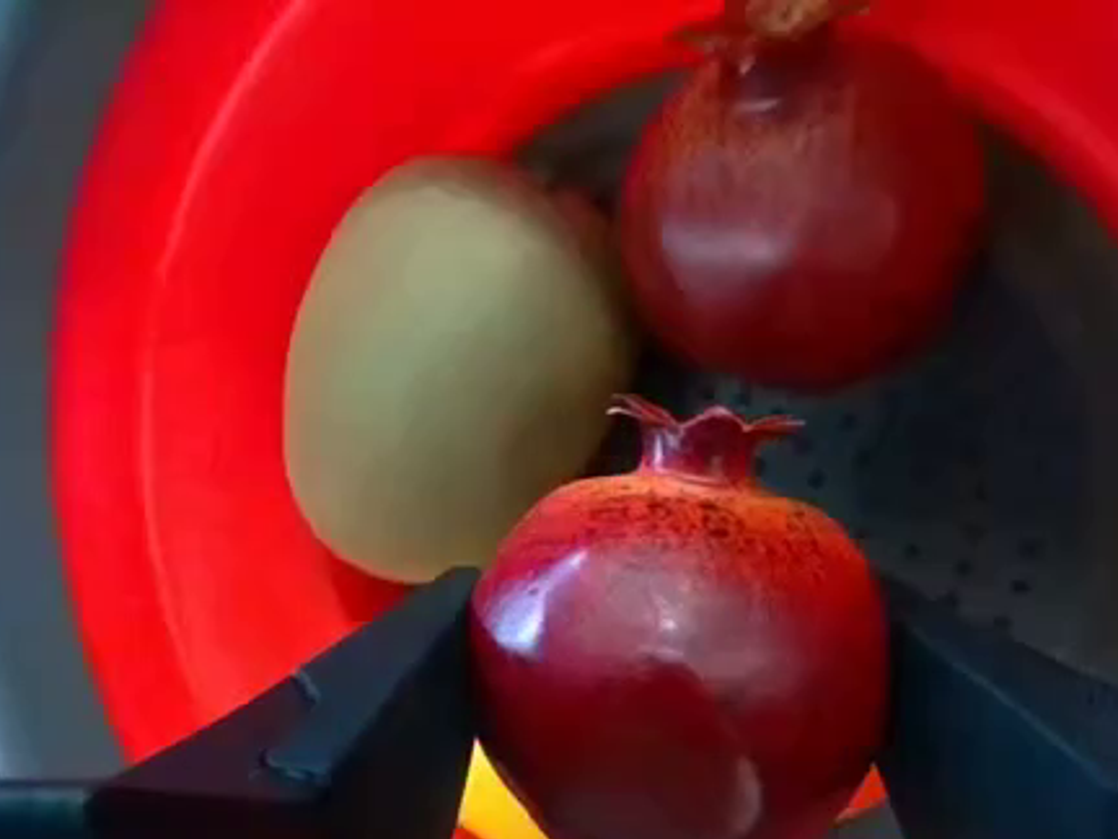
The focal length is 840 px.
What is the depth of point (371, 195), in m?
0.134
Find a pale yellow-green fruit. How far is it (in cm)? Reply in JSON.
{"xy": [461, 358], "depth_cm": 12.6}
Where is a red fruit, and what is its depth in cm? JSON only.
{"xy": [679, 622], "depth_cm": 8.4}
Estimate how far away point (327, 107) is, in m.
0.127
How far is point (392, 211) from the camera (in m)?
0.130
